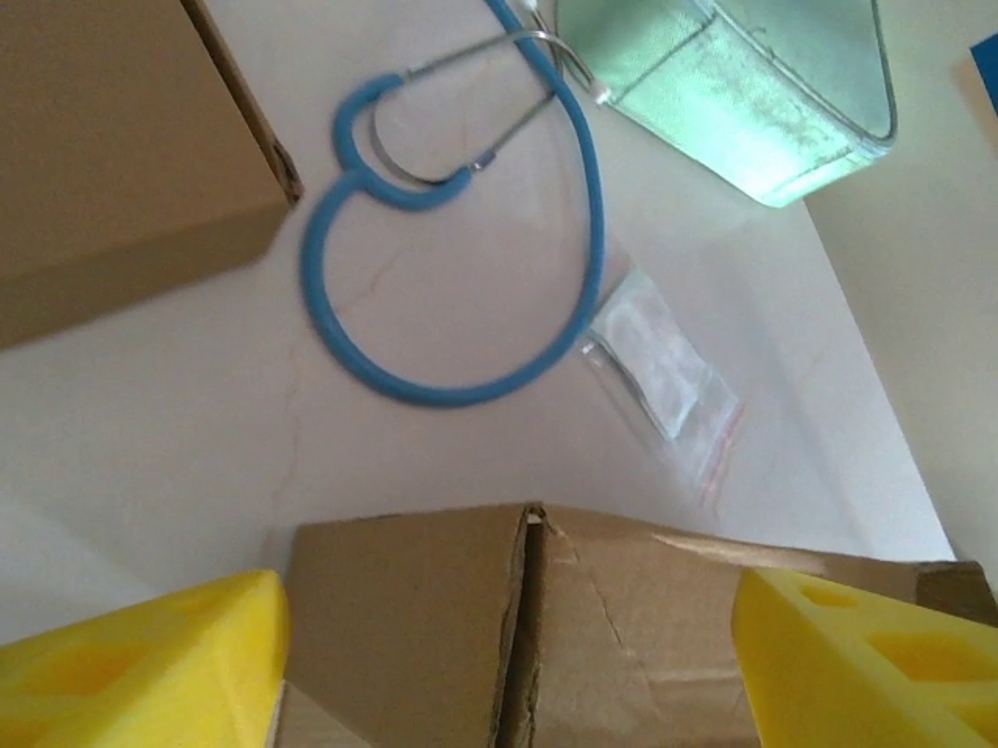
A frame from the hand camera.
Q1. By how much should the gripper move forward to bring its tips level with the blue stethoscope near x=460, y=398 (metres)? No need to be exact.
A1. 0.18

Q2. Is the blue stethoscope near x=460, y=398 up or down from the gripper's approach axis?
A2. down

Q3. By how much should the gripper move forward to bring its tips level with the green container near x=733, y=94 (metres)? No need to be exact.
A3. 0.35

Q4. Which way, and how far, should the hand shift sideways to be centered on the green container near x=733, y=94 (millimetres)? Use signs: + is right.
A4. +143

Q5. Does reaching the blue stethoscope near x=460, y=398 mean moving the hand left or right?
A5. left

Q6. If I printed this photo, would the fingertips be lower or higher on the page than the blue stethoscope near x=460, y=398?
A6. lower

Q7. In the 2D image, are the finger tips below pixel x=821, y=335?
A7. yes

